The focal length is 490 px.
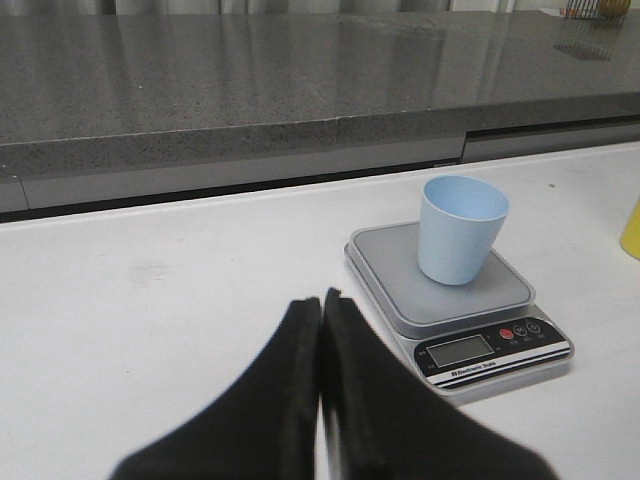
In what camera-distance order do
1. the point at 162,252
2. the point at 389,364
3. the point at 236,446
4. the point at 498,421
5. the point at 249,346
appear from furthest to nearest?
1. the point at 162,252
2. the point at 249,346
3. the point at 498,421
4. the point at 389,364
5. the point at 236,446

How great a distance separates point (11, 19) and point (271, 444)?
115.3 centimetres

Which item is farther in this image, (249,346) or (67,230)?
(67,230)

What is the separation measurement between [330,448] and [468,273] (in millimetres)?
381

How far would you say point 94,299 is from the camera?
47.2 centimetres

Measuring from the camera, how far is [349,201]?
647 mm

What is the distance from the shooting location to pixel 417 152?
0.725 m

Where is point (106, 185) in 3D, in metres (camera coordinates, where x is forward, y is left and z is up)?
(0.587, 0.255, 0.038)

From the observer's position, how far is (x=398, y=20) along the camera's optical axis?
116.2 centimetres

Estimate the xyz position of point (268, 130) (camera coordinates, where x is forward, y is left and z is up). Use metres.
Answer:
(0.604, 0.064, 0.108)

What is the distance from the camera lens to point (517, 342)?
0.430 metres

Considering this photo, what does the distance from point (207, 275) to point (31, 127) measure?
0.865 ft

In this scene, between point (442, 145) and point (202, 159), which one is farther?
point (442, 145)

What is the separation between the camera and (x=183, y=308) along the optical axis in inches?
18.44

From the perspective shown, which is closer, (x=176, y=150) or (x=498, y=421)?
(x=498, y=421)

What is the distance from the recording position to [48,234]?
1.812 ft

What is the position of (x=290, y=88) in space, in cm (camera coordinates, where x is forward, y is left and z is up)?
(71.1, 4.4, 18.7)

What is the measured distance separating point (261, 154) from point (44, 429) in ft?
1.248

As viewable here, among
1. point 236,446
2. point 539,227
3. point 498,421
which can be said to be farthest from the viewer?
point 539,227

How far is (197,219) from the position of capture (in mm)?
593

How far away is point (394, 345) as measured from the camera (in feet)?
1.426

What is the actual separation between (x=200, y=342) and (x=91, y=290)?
0.435 feet

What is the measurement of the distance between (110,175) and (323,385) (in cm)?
54.0
